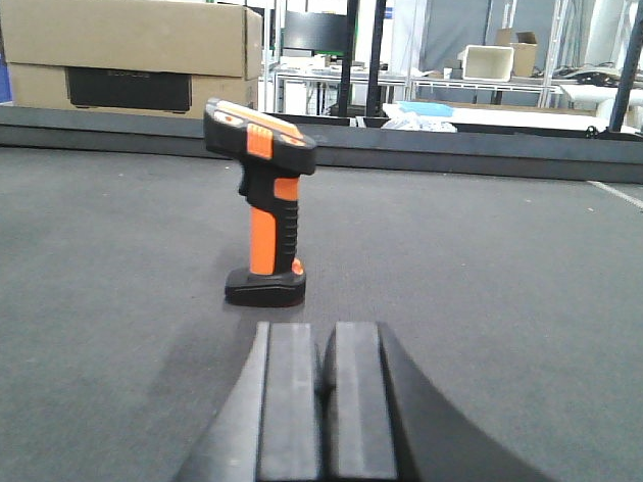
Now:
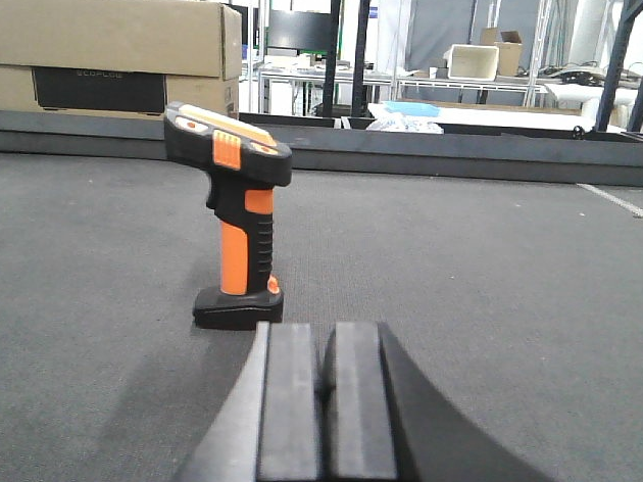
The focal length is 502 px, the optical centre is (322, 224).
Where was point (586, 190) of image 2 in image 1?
[596, 187]
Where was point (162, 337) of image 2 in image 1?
[197, 312]
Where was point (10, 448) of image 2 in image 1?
[71, 400]
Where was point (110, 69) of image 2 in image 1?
[138, 70]
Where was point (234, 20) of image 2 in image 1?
[255, 23]
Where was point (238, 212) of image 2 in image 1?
[267, 199]
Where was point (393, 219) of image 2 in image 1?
[407, 212]
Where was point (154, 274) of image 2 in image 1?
[186, 258]
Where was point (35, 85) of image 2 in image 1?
[68, 84]
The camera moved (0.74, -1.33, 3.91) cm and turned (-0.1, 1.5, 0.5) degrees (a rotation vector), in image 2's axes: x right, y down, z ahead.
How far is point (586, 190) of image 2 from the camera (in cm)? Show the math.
Same point in image 1: (596, 187)
Lens distortion: small
Without the rotation = (596, 187) rotated by (0.1, -1.5, -0.5) degrees = (579, 184)
Parallax in x = 579 - 586 = -7 px, too small to triangulate
Depth ≈ 94.6 cm
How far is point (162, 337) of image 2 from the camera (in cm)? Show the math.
Same point in image 1: (197, 312)
Lens distortion: small
Without the rotation = (197, 312) rotated by (0.1, -1.5, -0.5) degrees = (184, 313)
Parallax in y = 313 - 337 = -24 px
Pixels from centre = 313 - 224 = 89 px
Depth = (focal length · move down - pixels from centre · move ahead) / parallax = (502 · (-1.33) - 89 · 3.91) / (-24) = (-667.66 - 347.99) / (-24) = -1015.65 / (-24) = 42.3 cm
